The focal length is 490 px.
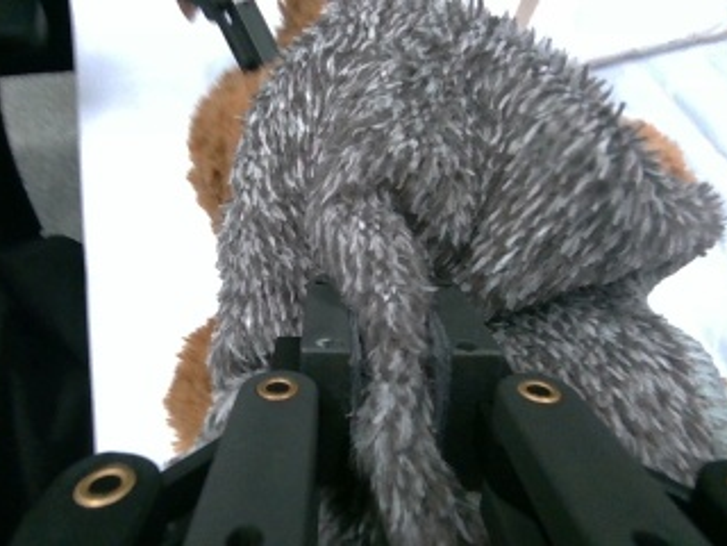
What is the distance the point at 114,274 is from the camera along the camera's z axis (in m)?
0.259

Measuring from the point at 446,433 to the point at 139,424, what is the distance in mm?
183

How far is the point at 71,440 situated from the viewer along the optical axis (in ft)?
0.919

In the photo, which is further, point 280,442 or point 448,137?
point 448,137

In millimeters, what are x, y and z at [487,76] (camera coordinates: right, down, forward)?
(25, -40, 103)

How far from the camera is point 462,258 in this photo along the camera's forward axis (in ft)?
0.326

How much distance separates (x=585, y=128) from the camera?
0.096 m

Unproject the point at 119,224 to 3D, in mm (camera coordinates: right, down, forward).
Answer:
(-143, -29, 279)

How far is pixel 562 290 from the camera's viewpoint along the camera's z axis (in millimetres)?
100

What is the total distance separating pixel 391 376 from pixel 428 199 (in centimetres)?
3.5

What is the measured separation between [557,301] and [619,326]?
0.48 inches

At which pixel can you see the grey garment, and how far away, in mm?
(391, 342), 82 mm

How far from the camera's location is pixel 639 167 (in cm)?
9.7

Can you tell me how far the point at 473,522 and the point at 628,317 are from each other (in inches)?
2.10

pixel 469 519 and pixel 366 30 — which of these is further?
pixel 366 30

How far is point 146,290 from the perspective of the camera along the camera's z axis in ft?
0.835

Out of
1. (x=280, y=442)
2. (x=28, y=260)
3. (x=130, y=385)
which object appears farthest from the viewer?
(x=28, y=260)

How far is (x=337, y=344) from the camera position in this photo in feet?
0.257
